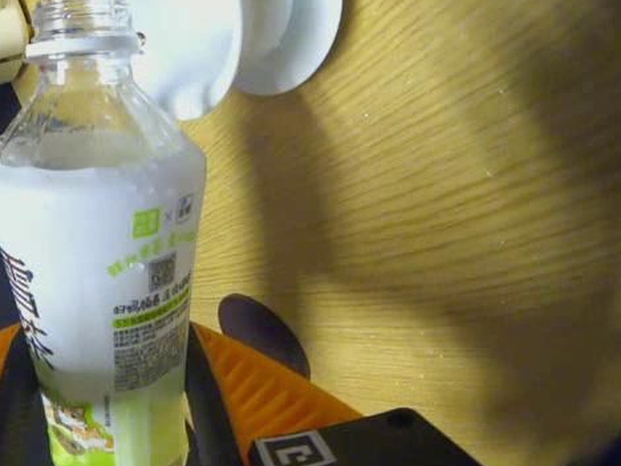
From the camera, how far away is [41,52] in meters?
0.072

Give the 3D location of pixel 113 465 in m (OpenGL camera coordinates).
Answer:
(-0.054, -0.097, -0.120)

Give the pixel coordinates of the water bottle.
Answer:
[98, 266]

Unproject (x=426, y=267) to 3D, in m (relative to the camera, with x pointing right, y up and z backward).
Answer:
(0.059, -0.020, -0.205)

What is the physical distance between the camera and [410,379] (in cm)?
23.8

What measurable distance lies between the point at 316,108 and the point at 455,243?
100 millimetres

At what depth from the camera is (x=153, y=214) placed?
0.084 meters

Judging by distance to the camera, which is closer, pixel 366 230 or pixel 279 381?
pixel 279 381

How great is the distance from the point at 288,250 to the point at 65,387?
181mm

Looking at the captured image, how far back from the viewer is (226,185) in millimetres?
287

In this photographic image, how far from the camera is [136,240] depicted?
0.278 feet

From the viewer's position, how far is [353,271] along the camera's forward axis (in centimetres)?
24.1

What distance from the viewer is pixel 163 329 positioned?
0.348ft

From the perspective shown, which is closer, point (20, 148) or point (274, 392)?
point (20, 148)

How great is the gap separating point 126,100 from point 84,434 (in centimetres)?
11.8

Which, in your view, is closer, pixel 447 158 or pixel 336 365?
pixel 447 158

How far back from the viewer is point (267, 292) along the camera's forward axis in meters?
0.308
